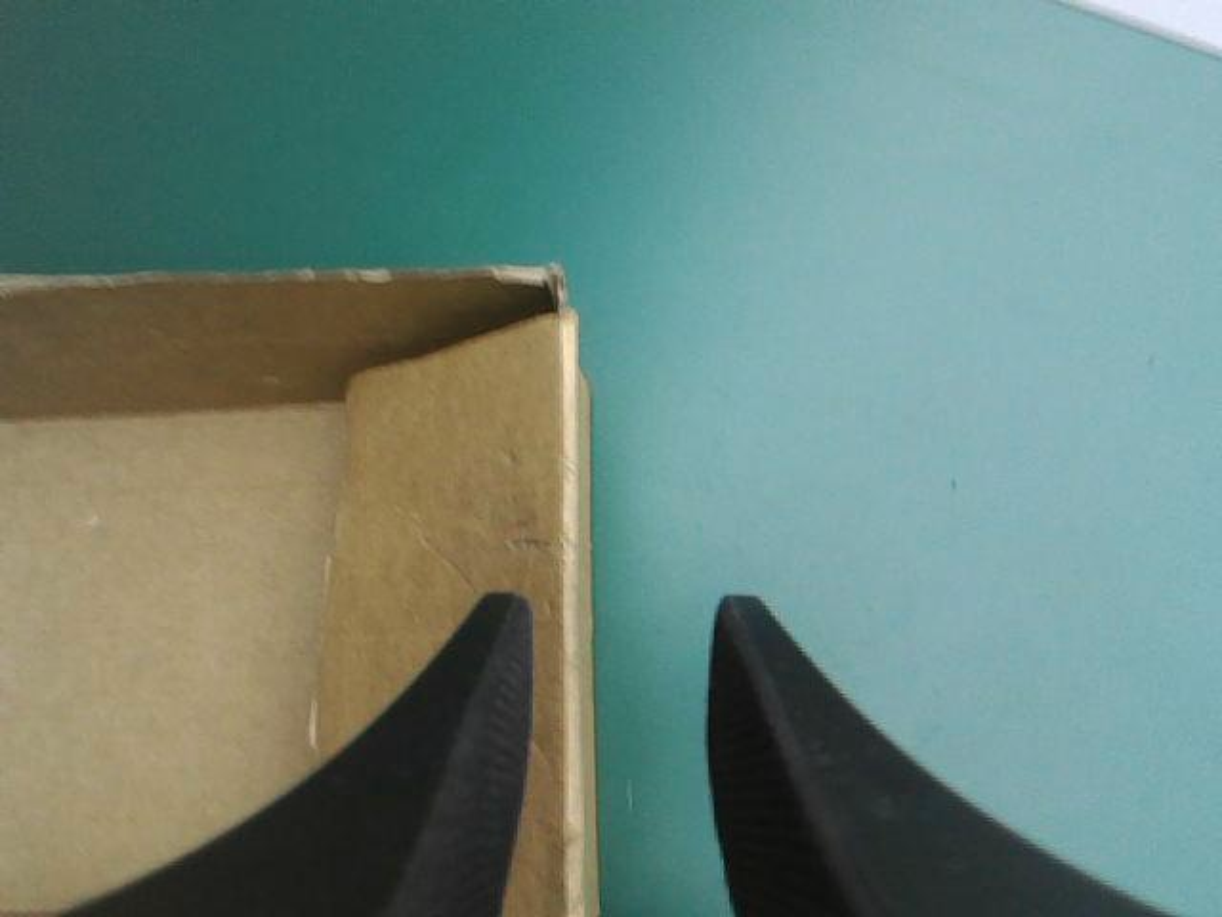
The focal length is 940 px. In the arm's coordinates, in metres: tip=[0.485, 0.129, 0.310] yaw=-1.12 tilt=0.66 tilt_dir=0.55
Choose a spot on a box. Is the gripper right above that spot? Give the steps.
Box: at (273, 478)
Where the gripper would land: (657, 685)
Offset right in the picture ≈ -0.145 m
Offset up in the picture ≈ 0.074 m
Picture right, in the arm's axes = (cos(yaw), sin(yaw)) = (cos(-1.12), sin(-1.12)) = (0.436, -0.900)
Picture up, in the arm's axes = (-sin(yaw), cos(yaw)) = (0.900, 0.436)
Move = offset right · picture right + offset up · picture up = -0.145 · (0.436, -0.900) + 0.074 · (0.900, 0.436) = (0.003, 0.163) m
New position = tip + move = (0.485, 0.129) + (0.003, 0.163) = (0.488, 0.292) m
Length of the move = √(0.003² + 0.163²) = 0.163 m
Lined up (within 0.02 m)? 0.163 ≥ 0.02, so no
